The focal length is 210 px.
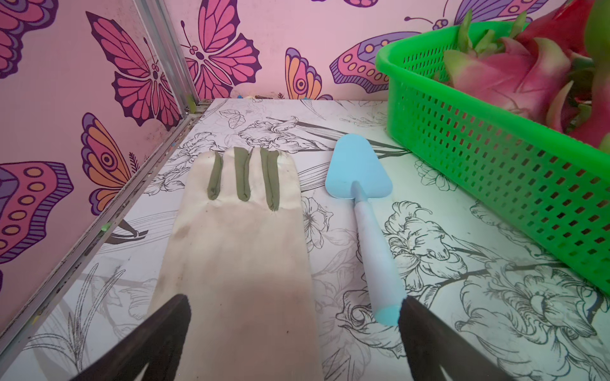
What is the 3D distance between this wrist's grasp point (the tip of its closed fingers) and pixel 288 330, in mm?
81

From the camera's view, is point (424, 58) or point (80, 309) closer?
point (80, 309)

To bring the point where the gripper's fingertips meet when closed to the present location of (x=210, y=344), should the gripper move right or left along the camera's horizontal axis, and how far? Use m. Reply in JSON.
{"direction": "left", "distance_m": 0.061}

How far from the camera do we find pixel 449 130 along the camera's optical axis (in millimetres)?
216

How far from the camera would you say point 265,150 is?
28.5 centimetres

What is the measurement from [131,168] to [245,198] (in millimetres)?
246

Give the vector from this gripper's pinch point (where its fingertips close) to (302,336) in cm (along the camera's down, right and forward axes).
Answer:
(5.2, 0.5, 6.1)

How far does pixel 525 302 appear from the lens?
0.166m

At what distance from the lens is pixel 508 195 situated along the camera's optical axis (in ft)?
0.634

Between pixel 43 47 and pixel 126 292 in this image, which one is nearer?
pixel 126 292

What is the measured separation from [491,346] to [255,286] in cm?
17.5

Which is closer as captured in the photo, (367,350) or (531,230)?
(367,350)

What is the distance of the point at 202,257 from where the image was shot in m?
0.193

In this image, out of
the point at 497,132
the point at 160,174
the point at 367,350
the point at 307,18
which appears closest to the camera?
the point at 367,350

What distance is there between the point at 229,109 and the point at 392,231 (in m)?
0.332

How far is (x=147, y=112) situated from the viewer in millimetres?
372

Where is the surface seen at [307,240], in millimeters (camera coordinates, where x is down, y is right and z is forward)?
(50, 12, 211)

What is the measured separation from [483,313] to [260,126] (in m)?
0.331

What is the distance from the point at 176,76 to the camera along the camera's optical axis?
413 mm

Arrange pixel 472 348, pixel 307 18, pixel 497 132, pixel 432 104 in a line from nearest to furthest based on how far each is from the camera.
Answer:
pixel 472 348, pixel 497 132, pixel 432 104, pixel 307 18

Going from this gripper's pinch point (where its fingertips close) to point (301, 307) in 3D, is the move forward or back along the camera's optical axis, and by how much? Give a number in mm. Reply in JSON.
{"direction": "forward", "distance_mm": 73}

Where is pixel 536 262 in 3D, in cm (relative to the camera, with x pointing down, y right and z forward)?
(6.1, 21.0, 18.6)

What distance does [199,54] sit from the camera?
1.331 ft

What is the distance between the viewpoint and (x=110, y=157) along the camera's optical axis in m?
0.313

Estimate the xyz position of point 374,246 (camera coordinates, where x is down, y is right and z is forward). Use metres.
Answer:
(0.046, 0.065, 0.176)

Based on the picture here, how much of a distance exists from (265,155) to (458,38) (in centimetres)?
30.9

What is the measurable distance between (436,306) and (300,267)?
0.110 meters
